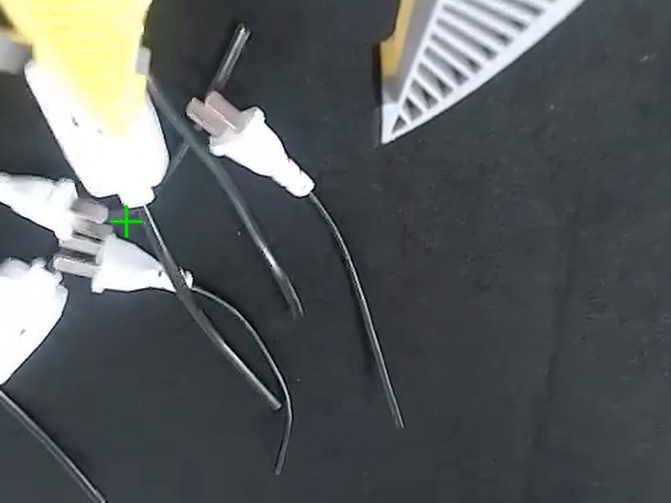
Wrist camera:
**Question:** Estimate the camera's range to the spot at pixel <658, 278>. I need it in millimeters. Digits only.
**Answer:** 295

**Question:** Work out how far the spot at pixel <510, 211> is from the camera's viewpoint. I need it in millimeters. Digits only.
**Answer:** 268

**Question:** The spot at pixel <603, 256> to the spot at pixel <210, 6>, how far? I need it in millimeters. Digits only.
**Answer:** 207

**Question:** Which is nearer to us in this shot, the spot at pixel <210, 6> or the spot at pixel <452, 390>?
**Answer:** spot at pixel <210, 6>

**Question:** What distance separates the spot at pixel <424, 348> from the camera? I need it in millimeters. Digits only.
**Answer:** 313

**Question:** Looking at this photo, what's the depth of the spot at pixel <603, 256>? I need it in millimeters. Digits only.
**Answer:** 286

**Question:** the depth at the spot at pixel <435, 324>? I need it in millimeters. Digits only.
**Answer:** 305

